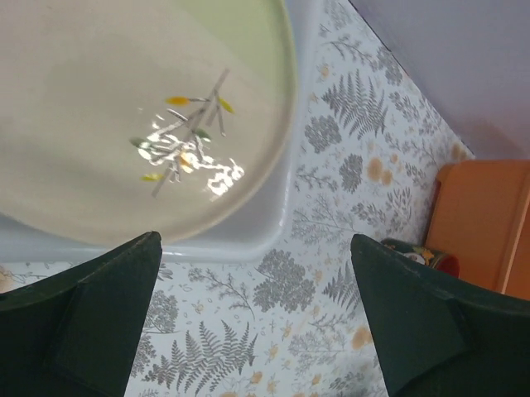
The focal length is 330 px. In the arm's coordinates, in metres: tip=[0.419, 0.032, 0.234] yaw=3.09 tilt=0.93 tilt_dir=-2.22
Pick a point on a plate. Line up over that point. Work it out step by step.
Plate: pixel (102, 78)
Where the gripper would land: (188, 215)
Offset right in the image: about -0.044 m
Offset up in the image: about 0.080 m
Image right, in the arm's axes = (cos(yaw), sin(yaw)) = (cos(3.09), sin(3.09)) = (-0.999, 0.052)
Image up, in the arm's axes = (-sin(yaw), cos(yaw)) = (-0.052, -0.999)
Move = offset right * image right + offset up * image up = -0.044 * (-0.999, 0.052) + 0.080 * (-0.052, -0.999) = (0.040, -0.082) m
Target = tip + move = (0.419, 0.032) + (0.040, -0.082) = (0.459, -0.050) m
Length of the move = sqrt(0.040^2 + (-0.082)^2) = 0.091 m
Lined up to begin with (within 0.02 m)? 0.091 >= 0.02, so no
